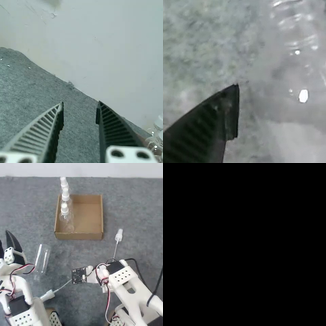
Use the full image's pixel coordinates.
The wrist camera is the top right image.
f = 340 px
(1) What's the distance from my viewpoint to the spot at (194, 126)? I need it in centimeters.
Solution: 11.2
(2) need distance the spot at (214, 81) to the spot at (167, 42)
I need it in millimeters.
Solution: 26
